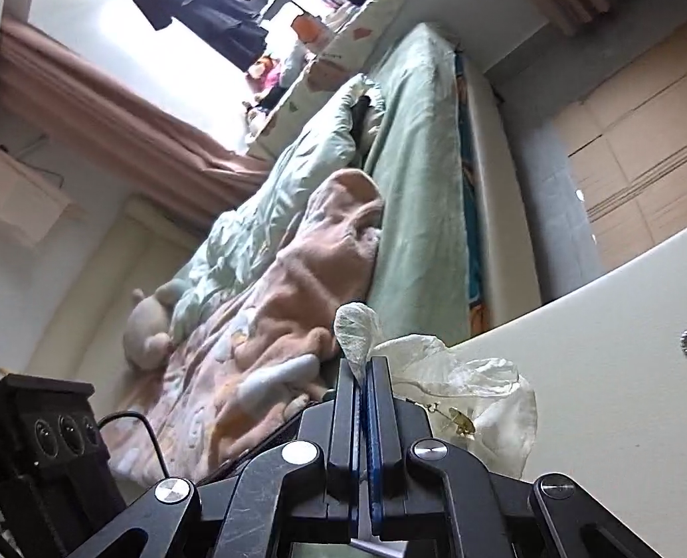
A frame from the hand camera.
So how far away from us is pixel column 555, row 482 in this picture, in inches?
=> 2.6
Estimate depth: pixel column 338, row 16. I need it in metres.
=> 1.814
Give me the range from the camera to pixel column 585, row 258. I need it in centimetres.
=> 77.4
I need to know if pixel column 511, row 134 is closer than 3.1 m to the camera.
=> Yes
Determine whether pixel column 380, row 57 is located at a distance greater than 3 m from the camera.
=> No
